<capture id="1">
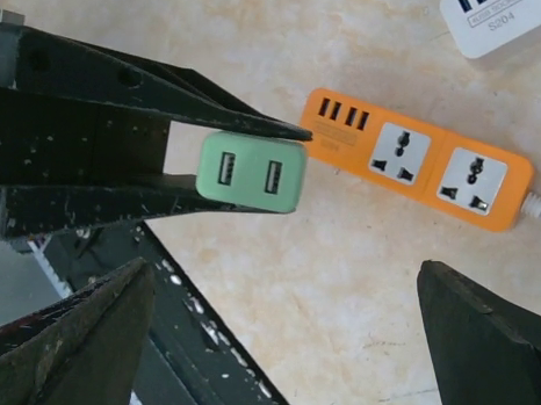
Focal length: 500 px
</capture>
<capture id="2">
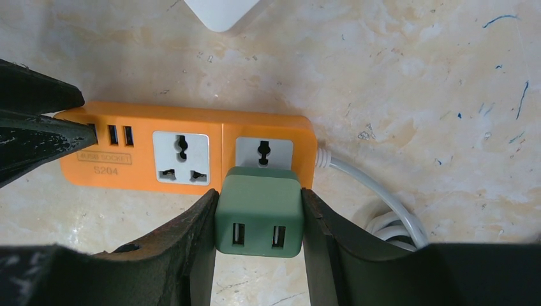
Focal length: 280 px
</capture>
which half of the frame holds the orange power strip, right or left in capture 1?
Right.

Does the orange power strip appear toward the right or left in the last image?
Left.

